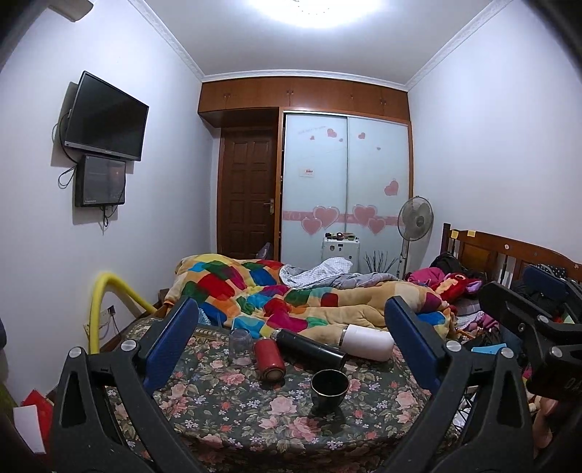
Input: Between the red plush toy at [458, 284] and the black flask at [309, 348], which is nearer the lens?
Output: The black flask
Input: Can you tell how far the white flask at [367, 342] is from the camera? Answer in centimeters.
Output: 49.4 cm
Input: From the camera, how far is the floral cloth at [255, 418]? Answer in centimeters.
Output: 32.9 cm
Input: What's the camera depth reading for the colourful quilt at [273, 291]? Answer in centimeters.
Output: 111.6 cm
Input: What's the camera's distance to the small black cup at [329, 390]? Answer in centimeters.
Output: 37.1 cm
